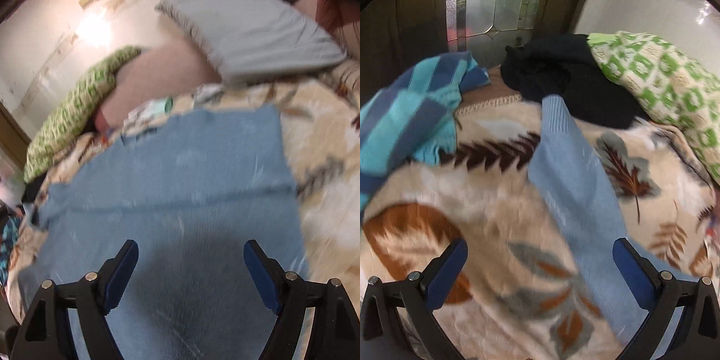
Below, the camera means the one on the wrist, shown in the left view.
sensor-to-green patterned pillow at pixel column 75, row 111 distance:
19 inches.
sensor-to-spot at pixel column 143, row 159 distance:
13 inches.
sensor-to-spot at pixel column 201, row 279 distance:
5 inches.
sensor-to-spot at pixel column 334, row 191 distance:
5 inches.
